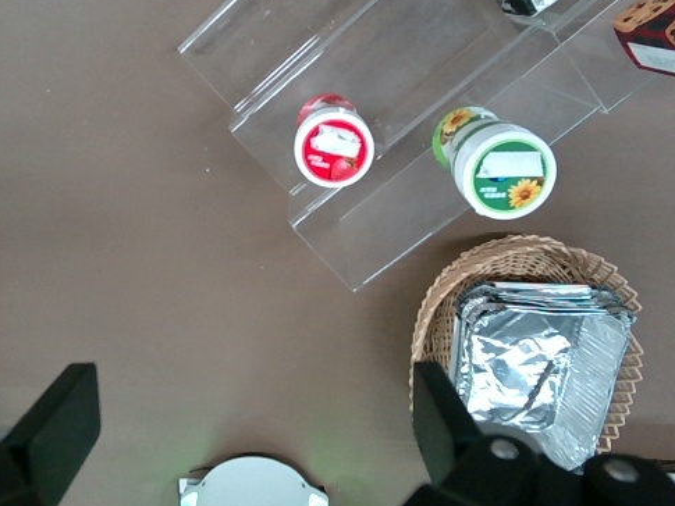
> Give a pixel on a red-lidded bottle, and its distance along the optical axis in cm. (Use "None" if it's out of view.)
(333, 146), 37 centimetres
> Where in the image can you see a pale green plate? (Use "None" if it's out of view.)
None
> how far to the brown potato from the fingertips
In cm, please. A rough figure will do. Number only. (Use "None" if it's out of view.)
None
